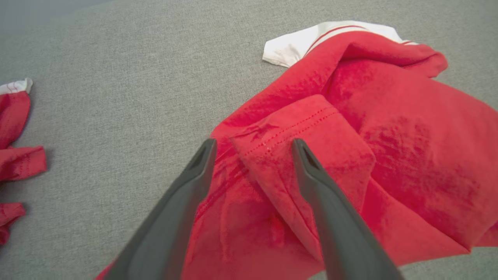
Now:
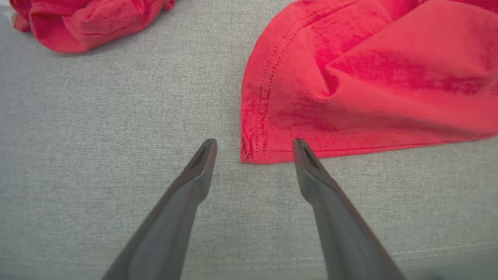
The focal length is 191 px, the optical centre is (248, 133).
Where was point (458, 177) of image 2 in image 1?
out of view
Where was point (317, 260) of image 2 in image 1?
out of view
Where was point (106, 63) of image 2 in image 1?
out of view
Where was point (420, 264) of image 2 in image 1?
out of view
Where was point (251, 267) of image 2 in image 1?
out of view
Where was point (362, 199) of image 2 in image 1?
out of view
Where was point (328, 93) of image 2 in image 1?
moved
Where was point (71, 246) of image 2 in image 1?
out of view
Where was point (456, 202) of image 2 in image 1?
out of view
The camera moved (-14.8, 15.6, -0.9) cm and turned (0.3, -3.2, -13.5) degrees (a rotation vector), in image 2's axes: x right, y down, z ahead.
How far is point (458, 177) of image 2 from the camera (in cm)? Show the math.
In image 1: out of view, so can't triangulate
Estimated depth ≈ 13.9 cm
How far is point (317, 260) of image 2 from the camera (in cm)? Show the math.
In image 1: out of view, so can't triangulate
Estimated depth ≈ 13.4 cm
